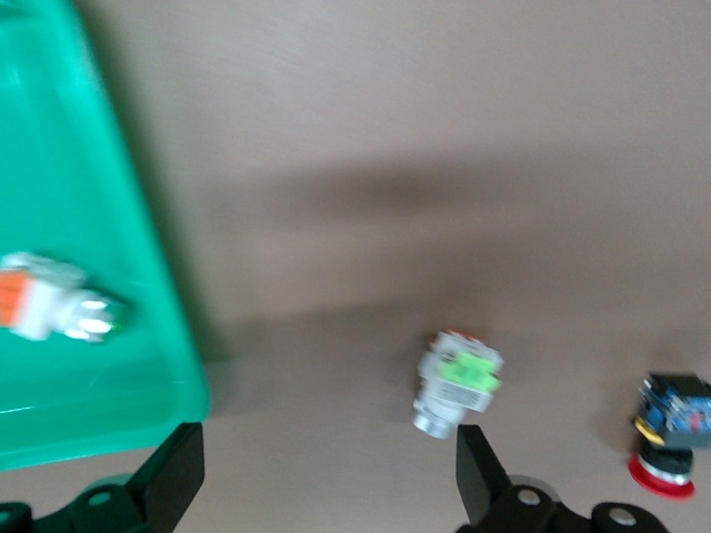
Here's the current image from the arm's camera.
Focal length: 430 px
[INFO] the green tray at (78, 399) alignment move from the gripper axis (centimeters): left: 18 and down: 3
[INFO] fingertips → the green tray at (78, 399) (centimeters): 22
